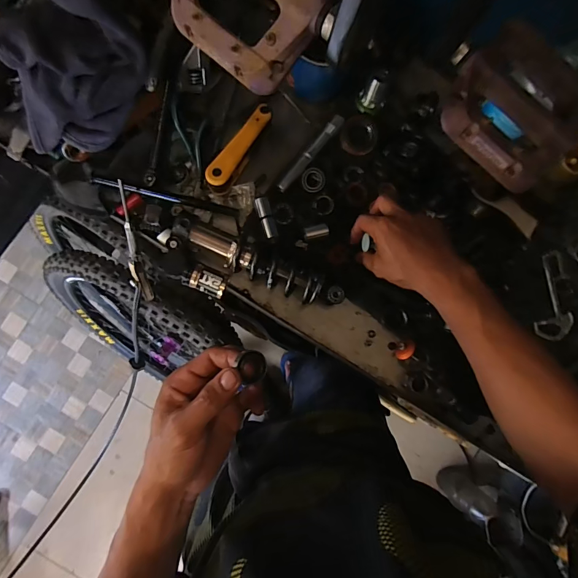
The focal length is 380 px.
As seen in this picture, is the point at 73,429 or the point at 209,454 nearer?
the point at 209,454

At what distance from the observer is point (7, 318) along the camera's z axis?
1294 mm

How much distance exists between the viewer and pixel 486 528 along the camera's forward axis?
100.1cm

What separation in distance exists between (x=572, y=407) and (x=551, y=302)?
262mm

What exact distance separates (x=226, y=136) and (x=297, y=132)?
10.0cm

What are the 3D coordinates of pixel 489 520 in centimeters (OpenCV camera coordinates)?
(56.8, 65.6, 104.5)

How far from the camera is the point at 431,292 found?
41.1 centimetres

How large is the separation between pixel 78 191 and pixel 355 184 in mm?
366

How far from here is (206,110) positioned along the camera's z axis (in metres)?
0.528

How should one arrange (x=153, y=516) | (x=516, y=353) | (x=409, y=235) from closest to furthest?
1. (x=153, y=516)
2. (x=516, y=353)
3. (x=409, y=235)

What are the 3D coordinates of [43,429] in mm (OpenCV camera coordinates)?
(-843, 482, 1265)

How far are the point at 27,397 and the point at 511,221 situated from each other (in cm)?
150.2

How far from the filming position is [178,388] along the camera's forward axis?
32.0 centimetres

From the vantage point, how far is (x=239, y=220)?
524mm

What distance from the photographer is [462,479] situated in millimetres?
1282

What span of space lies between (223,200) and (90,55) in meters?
0.205

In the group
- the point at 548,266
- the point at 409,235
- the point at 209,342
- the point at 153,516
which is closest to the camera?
the point at 153,516

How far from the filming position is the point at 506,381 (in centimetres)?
36.8

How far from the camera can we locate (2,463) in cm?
124.8

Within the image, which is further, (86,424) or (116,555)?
(86,424)

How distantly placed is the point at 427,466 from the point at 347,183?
1.166m

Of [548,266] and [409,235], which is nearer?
[409,235]

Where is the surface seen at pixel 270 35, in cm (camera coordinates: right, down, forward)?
(-1.1, -13.9, 21.6)
